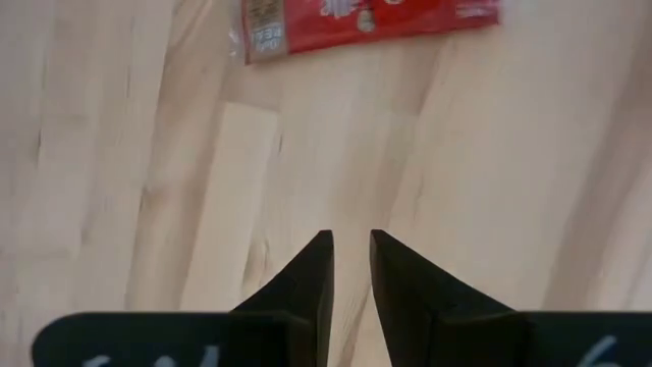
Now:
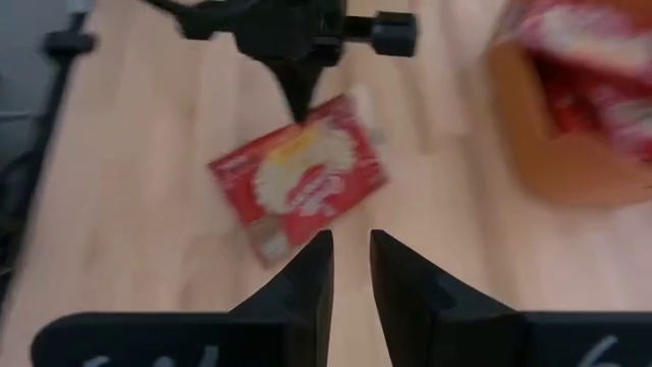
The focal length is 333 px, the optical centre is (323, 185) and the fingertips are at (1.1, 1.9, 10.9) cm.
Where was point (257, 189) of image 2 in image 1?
out of view
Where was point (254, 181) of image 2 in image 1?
out of view
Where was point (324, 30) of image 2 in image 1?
out of view
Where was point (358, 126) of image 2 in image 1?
out of view
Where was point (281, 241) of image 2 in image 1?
[279, 30]
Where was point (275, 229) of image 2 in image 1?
[273, 9]
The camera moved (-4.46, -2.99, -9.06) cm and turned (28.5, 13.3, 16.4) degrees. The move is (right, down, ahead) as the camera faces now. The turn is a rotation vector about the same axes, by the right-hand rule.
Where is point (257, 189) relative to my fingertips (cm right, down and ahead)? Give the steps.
Match in image 1: out of view, so can't triangulate
Depth by eye ≈ 28.8 cm
Right of the camera = (x − centre x) × depth / focal length = (257 − 323) × 28.8 / 333 = -5.7 cm
Down from the camera = (y − centre y) × depth / focal length = (189 − 185) × 28.8 / 333 = 0.3 cm
From the fingertips = (right, down, depth) − fingertips = (-5.7, 0.3, 28.8) − (1.1, 1.9, 10.9) = (-6.8, -1.6, 17.9) cm
Would closing now pinch that exact spot? no
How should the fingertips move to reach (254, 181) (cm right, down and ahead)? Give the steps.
Match in image 1: out of view, so can't triangulate
Depth by eye ≈ 28.7 cm
Right of the camera = (x − centre x) × depth / focal length = (254 − 323) × 28.7 / 333 = -5.9 cm
Down from the camera = (y − centre y) × depth / focal length = (181 − 185) × 28.7 / 333 = -0.3 cm
From the fingertips = (right, down, depth) − fingertips = (-5.9, -0.3, 28.7) − (1.1, 1.9, 10.9) = (-7.0, -2.2, 17.8) cm
Would closing now pinch that exact spot? no
